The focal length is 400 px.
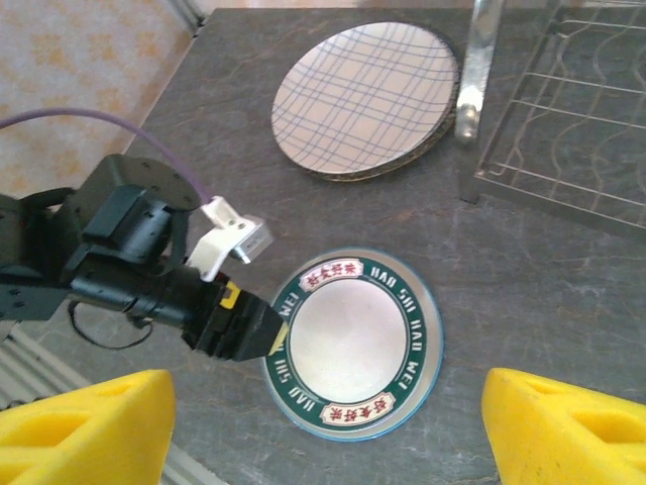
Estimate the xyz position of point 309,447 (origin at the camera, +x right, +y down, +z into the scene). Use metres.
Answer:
(-0.019, 0.221, 0.417)

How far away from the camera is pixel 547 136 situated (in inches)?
16.36

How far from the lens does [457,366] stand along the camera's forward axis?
1.301ft

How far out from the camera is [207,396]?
47.9 cm

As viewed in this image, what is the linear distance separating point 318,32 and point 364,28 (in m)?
0.11

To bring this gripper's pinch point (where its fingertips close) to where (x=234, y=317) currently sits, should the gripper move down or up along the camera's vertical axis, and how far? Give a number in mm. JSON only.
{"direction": "down", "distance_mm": 35}

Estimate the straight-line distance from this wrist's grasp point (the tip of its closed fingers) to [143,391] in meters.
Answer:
0.04

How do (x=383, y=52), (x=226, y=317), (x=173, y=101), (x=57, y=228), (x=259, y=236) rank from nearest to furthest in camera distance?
(x=57, y=228) < (x=226, y=317) < (x=259, y=236) < (x=383, y=52) < (x=173, y=101)

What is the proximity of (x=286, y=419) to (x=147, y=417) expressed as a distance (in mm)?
391

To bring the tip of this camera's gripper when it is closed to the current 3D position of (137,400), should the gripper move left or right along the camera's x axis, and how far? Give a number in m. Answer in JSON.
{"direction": "left", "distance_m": 0.038}

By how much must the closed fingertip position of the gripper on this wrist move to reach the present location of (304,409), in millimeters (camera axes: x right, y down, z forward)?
(-24, 145, 322)

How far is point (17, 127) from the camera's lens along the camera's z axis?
0.63 m

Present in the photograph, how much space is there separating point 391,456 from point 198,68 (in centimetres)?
71.3

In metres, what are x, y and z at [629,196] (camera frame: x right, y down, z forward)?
(0.281, -0.040, 0.364)

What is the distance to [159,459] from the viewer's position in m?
0.09

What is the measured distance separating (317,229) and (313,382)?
0.619ft

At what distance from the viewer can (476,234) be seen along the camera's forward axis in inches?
17.34

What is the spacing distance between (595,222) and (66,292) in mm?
432

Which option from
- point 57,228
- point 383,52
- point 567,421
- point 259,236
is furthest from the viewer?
point 383,52

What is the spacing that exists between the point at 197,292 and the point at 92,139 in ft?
1.84

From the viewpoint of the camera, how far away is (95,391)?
79 millimetres

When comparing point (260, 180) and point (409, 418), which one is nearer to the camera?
point (409, 418)

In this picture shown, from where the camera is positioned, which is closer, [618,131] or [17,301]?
[17,301]

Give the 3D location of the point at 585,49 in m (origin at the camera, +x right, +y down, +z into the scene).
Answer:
(0.289, -0.212, 0.436)

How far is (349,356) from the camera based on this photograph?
0.43m

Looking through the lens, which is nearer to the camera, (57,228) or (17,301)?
(17,301)

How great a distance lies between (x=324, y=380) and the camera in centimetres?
42.7
